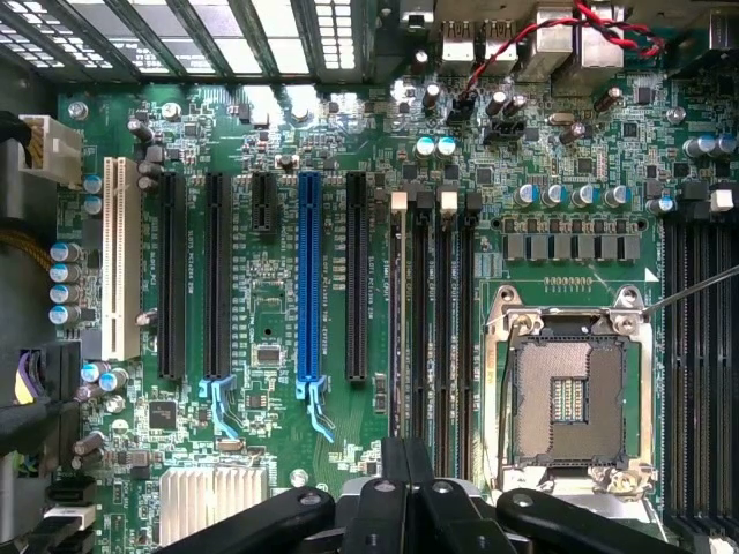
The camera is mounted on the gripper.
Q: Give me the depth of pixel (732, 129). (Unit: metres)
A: The camera is 0.207 m from pixel (732, 129).
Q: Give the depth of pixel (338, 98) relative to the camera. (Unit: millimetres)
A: Pixel (338, 98) sits about 207 mm away.
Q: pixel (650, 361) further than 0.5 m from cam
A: no
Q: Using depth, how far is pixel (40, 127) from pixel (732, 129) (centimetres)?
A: I get 30.0 cm.
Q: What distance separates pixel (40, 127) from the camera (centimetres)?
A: Pixel (40, 127) sits about 18.0 cm away.
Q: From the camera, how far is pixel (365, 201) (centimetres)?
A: 19.9 cm from the camera.
